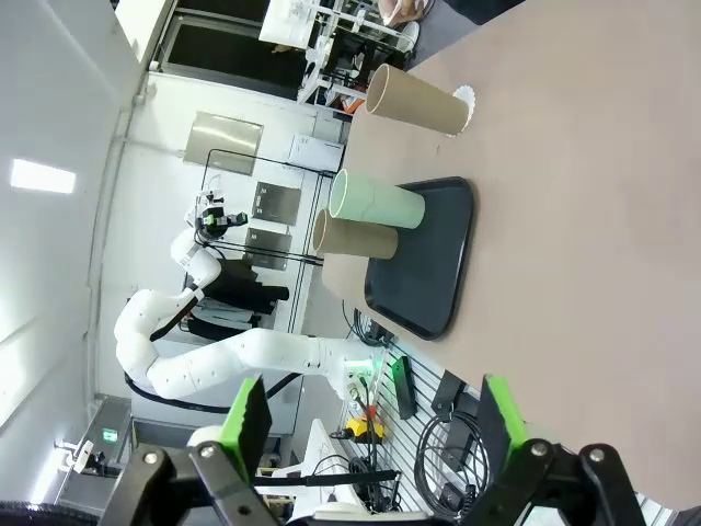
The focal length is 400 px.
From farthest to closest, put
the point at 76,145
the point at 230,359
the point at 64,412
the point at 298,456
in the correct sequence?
the point at 298,456, the point at 64,412, the point at 76,145, the point at 230,359

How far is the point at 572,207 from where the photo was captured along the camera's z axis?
1.284ft

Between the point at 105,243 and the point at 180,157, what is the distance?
4.502ft

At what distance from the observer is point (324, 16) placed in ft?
10.193

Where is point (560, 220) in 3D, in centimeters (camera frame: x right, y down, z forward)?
(24.1, -6.1, 40.6)

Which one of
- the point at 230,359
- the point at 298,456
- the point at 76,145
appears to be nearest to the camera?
the point at 230,359

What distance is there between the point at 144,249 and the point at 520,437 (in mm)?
4777

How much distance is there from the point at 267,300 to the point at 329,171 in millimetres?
1651

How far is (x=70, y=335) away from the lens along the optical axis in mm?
3314

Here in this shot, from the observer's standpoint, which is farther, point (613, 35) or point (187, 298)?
point (187, 298)

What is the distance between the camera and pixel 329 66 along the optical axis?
2.864 metres

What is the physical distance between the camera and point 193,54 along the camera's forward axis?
4.040m

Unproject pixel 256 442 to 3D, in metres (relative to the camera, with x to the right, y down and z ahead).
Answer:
(-0.032, 0.057, 0.121)

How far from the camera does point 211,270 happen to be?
1.194 meters

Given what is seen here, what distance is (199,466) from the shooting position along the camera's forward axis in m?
0.087

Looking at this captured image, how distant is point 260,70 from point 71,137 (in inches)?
98.11

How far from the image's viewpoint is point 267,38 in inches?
111.83

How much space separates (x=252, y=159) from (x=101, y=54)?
84.45 inches

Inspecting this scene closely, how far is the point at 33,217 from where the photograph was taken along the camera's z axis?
223.9 cm

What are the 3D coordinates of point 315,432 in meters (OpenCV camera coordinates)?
(-0.130, 0.576, 1.342)

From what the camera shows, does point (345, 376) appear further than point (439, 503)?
Yes

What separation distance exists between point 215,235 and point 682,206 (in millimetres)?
1098
